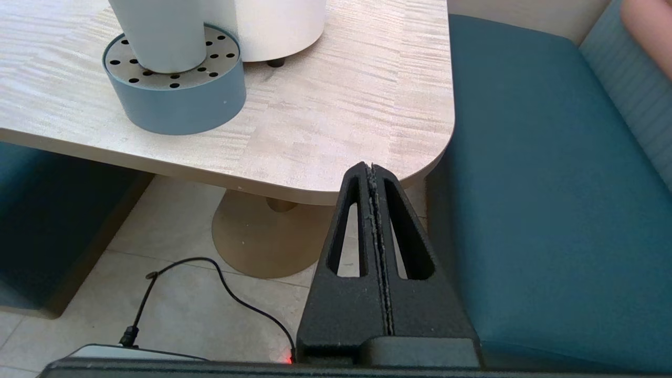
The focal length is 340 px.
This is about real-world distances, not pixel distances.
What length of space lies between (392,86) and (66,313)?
39.45 inches

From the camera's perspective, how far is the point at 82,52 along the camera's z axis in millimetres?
395

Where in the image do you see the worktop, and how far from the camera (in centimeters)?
(341,115), 35.1 centimeters

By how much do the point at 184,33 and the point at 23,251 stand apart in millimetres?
718

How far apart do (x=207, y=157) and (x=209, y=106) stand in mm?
47

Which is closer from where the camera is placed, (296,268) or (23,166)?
(23,166)

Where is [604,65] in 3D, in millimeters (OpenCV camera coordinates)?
(947, -436, 1165)

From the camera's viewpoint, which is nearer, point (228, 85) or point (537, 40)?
point (228, 85)

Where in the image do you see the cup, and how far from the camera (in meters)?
[158, 34], 0.260 meters

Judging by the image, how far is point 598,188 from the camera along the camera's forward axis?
0.728 meters

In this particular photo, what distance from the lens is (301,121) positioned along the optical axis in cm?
34.0

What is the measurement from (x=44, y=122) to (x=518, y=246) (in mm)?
708

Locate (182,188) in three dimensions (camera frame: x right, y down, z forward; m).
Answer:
(-0.519, -0.005, 1.137)

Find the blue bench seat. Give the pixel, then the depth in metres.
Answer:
(541, 209), 0.678 metres

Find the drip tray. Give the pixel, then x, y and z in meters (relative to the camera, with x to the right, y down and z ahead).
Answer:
[176, 99], at (-0.133, -0.075, 0.280)

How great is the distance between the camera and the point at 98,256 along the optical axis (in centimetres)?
93.9

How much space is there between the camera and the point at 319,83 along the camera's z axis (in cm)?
38.4

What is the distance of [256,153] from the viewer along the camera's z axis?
30.6 cm

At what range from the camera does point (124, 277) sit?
93.1cm

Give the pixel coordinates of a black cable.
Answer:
[222, 278]

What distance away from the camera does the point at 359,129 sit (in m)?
0.339
